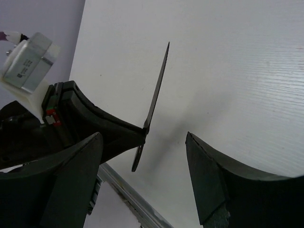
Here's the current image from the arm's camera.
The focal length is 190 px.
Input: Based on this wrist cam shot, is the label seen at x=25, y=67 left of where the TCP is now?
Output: Yes
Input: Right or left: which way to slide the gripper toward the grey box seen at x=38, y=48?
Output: Left
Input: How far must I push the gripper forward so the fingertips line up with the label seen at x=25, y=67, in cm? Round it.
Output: 4 cm
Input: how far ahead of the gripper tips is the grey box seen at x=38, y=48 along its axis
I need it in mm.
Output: 52 mm
